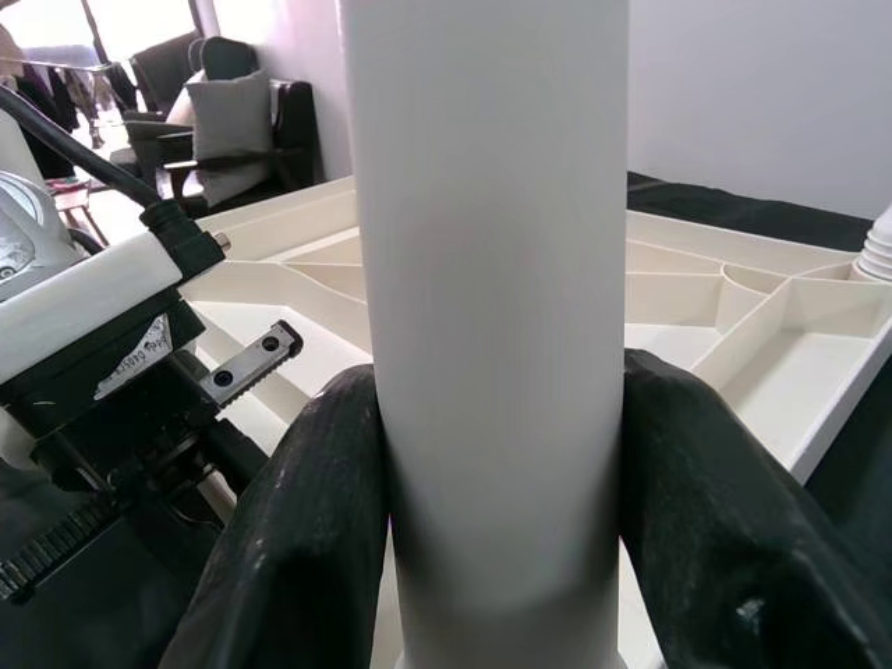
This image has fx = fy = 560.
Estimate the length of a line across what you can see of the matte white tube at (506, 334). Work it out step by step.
Physical size ≈ 3.1 cm
Opposite edges: (372, 334), (622, 334)
Size in pixels = 622 − 372 = 250 px
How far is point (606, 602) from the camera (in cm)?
7.8
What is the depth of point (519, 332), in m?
0.06
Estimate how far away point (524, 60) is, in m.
0.06
